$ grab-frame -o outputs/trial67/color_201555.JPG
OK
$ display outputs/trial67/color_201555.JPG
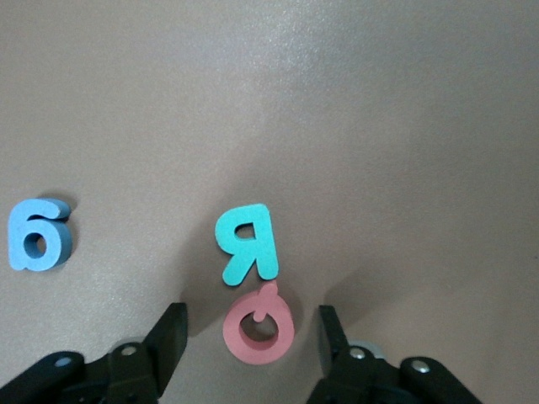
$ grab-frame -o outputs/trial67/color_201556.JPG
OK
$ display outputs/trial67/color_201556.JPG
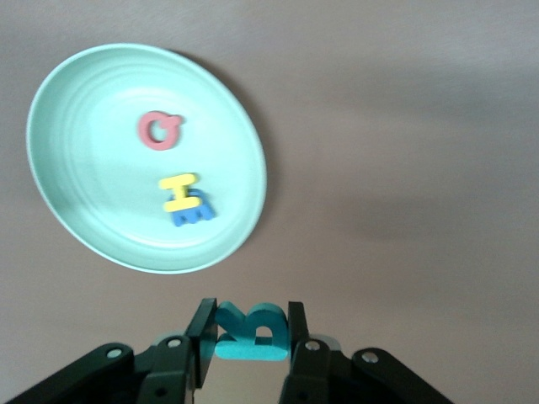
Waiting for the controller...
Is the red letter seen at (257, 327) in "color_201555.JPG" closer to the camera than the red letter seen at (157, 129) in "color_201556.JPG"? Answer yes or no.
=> yes
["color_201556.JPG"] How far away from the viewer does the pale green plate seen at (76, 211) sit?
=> 302 mm
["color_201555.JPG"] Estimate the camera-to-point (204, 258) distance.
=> 153 mm
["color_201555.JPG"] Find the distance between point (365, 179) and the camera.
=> 151 mm
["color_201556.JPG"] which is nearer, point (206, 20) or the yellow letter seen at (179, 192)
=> point (206, 20)
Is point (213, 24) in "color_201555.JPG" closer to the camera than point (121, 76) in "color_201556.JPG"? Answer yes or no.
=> yes
